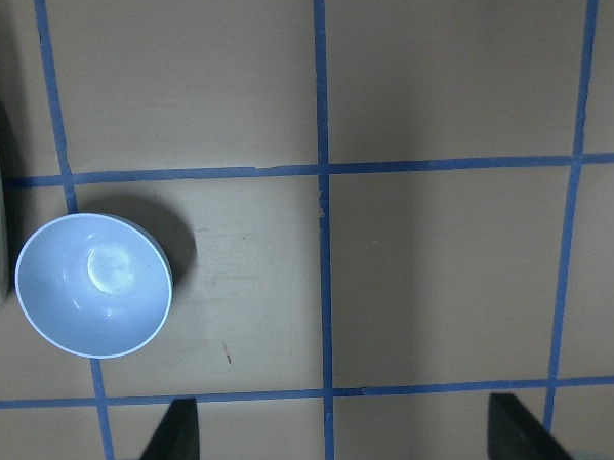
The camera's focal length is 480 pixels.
> Please tell me the depth of the surface at <285, 17> as seen from the camera. [cm]
41.6
> What's the camera's distance to the surface at <381, 140> (cm)?
45.0
> what is distance of the surface at <573, 107> to the camera
[cm]
44.0
